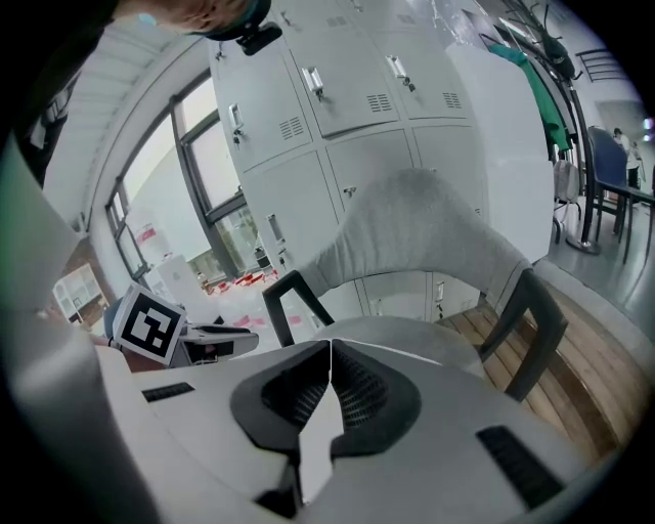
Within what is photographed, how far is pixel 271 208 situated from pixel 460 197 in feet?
1.797

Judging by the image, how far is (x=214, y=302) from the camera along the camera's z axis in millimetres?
1000

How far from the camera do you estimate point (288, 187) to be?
48.1 cm

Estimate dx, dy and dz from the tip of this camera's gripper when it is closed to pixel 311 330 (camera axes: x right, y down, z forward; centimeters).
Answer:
(-8.9, 27.7, 62.8)

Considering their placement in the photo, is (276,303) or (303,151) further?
(303,151)

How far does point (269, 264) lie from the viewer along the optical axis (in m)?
1.205

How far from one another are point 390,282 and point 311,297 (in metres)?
0.339

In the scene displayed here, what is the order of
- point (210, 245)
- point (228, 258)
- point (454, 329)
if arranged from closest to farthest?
1. point (454, 329)
2. point (210, 245)
3. point (228, 258)

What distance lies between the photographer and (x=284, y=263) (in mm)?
567

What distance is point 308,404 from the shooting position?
3.14 inches

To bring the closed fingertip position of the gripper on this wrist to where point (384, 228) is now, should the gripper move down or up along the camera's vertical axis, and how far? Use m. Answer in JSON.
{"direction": "up", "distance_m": 0.150}

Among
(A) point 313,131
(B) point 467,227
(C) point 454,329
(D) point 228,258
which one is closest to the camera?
(B) point 467,227

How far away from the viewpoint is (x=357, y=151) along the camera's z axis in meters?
0.424

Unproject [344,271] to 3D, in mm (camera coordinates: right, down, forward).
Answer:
(41, 25, 474)

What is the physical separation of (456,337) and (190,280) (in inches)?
72.33

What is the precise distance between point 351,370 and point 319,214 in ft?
1.622

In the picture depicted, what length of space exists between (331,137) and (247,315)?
1148 mm

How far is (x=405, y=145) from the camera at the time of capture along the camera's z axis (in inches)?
15.83

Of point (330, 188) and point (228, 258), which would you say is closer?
point (330, 188)

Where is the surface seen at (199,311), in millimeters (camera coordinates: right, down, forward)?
(-1263, 460, 1189)

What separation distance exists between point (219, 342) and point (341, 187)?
0.500 meters

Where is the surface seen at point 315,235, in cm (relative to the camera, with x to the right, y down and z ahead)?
(-5.4, -9.9, 54.5)

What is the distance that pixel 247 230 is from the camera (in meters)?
1.362

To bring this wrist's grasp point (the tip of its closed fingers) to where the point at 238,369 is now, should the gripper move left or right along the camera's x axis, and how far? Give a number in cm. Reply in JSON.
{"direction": "left", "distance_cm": 3.8}

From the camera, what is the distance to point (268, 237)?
21.90 inches

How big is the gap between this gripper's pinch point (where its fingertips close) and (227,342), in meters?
0.158

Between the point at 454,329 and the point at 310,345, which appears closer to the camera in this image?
the point at 310,345
